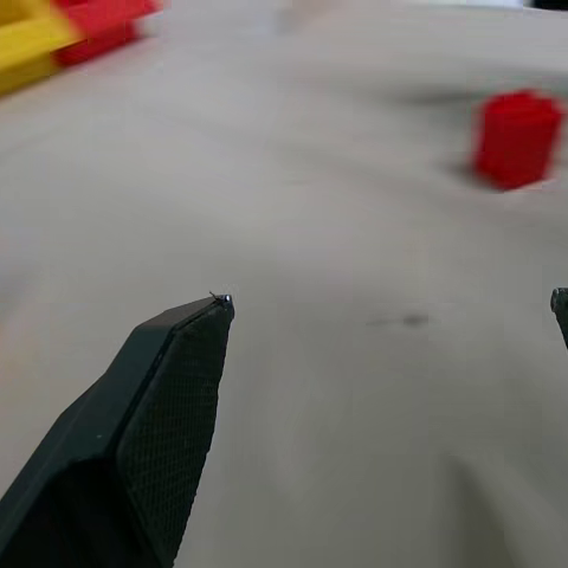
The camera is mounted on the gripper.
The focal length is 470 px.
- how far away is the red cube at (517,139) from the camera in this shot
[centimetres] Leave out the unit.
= 21.8
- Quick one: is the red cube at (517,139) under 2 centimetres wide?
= no
